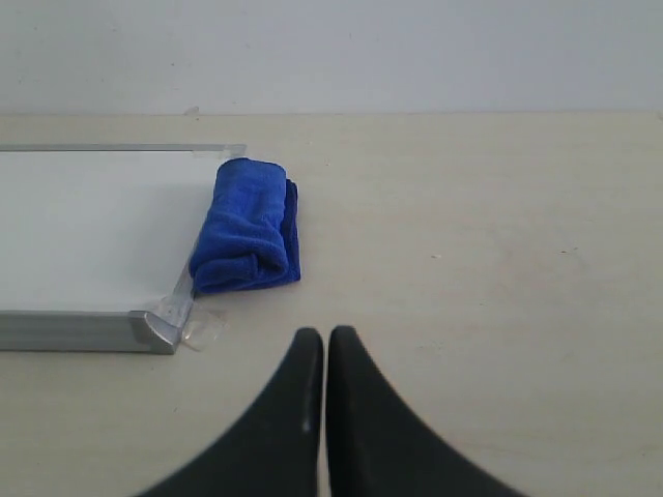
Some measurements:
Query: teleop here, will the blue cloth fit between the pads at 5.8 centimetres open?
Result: No
